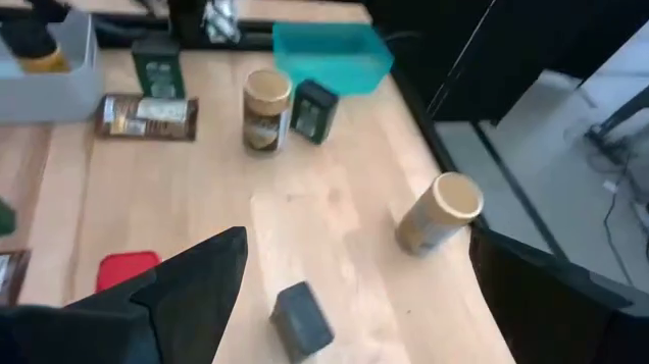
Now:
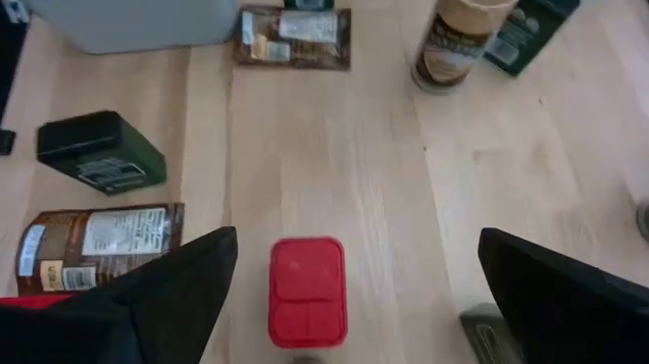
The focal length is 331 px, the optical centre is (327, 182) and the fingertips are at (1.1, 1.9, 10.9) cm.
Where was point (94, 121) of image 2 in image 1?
out of view
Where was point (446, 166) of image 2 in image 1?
[267, 207]
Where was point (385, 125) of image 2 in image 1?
[220, 181]
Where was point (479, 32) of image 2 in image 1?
[271, 114]
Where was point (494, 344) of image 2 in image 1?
[286, 317]
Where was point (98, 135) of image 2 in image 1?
out of view
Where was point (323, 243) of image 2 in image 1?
[144, 255]
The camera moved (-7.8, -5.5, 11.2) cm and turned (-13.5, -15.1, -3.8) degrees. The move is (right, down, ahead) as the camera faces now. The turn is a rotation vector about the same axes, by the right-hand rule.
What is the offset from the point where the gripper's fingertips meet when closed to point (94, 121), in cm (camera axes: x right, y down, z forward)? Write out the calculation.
Match in image 1: out of view, so can't triangulate
Depth by eye: about 23.8 cm
Right of the camera: about -17.0 cm
Down from the camera: about -4.4 cm
From the fingertips = (right, down, depth) - fingertips = (-17.0, -4.4, 23.8) - (1.1, 1.9, 10.9) = (-18.1, -6.3, 12.9) cm
Between the fingers? no
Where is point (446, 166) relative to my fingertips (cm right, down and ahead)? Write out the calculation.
Match in image 1: (267, 207)
Lens distortion: small
With the camera's turn undone = (267, 207) rotated by (13.5, 15.1, 3.8) degrees = (356, 127)
Shift in x = 356 - 446 = -90 px
Pixels from centre = 356 - 327 = 29 px
Depth = (focal length * move right - pixels from centre * move ahead) / shift = (331 * (-7.8) - 29 * 11.2) / (-90) = (-2581.8 - 324.8) / (-90) = -2906.6 / (-90) = 32.3 cm
Right of the camera = (x - centre x) * depth / focal length = (446 - 327) * 32.3 / 331 = 11.6 cm
Down from the camera = (y - centre y) * depth / focal length = (166 - 182) * 32.3 / 331 = -1.6 cm
From the fingertips = (right, down, depth) - fingertips = (11.6, -1.6, 32.3) - (1.1, 1.9, 10.9) = (10.5, -3.5, 21.4) cm
Between the fingers? no
